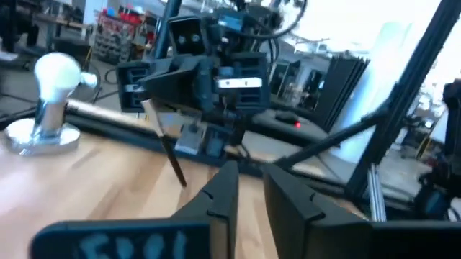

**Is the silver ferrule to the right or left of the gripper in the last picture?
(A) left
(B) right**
A

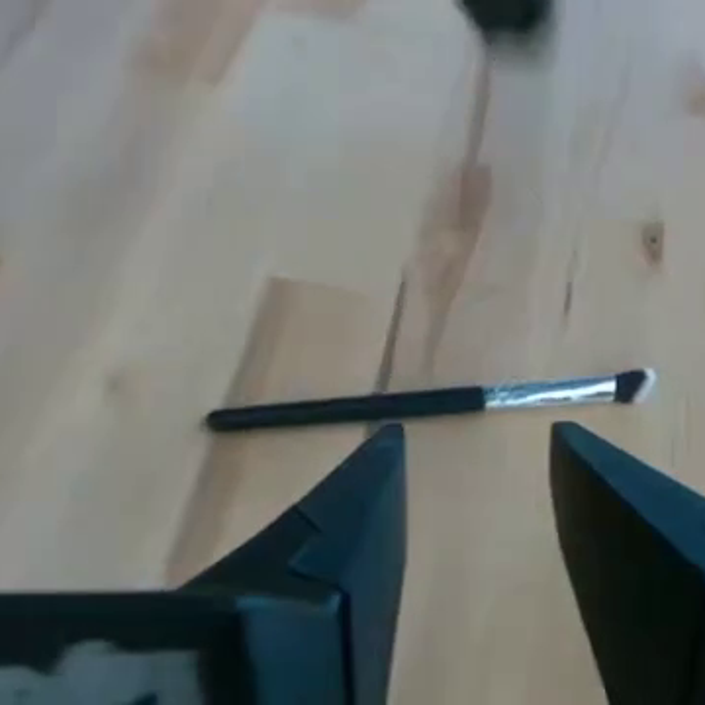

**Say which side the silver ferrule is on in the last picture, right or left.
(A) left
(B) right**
B

